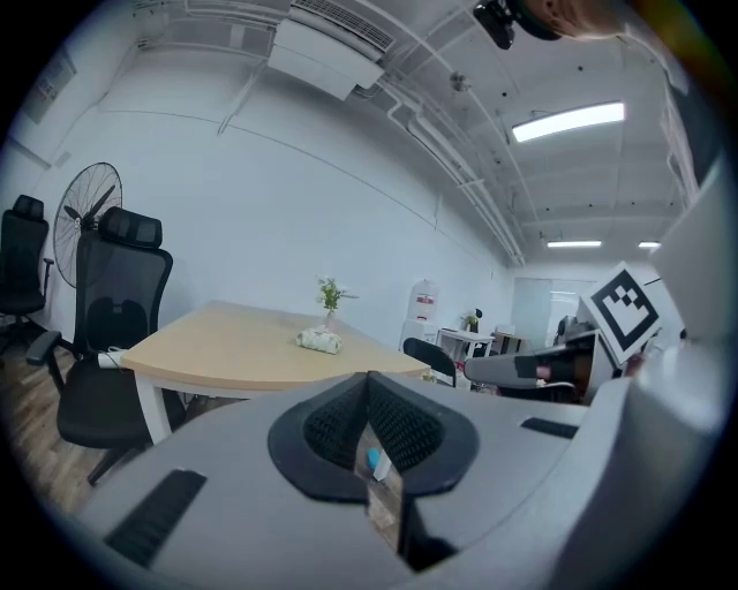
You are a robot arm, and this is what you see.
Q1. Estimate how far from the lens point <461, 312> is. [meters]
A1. It's about 2.79 m away.

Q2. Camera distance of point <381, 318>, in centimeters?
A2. I'd estimate 181 cm.

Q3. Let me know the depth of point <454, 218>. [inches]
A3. Roughly 101 in from the viewpoint.

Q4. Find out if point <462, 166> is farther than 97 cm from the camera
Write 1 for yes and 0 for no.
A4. 1

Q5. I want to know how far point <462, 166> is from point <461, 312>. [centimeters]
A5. 225 cm or so.

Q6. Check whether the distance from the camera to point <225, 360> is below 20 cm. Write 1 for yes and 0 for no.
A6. 0

